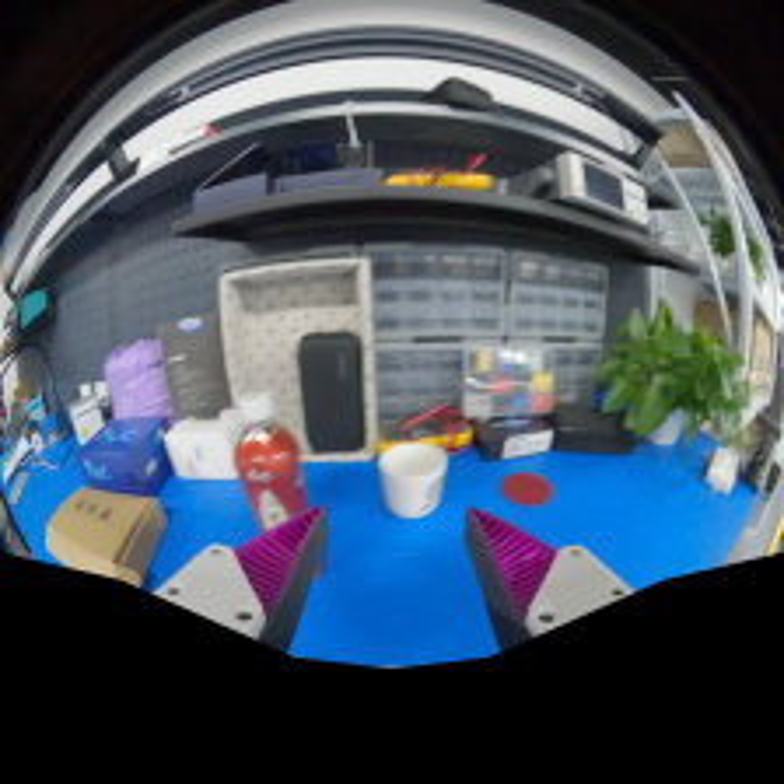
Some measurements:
Ignore everything else; how wide is the white cup seen at column 421, row 491? -> Around 0.077 m
How far away does the bottle seen at column 267, row 456 sit from the point where this was shot? -> Around 0.243 m
Depth of the white cup seen at column 421, row 491 from the viewer? -> Around 0.379 m
